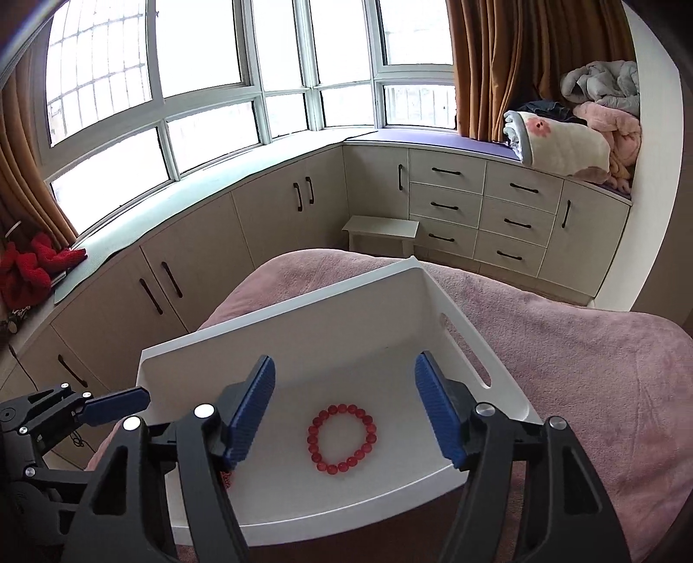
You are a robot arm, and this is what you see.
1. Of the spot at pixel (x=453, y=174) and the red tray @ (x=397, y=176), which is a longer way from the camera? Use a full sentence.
The camera can't see the red tray from here.
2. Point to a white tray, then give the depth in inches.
(x=277, y=316), 8.5 inches
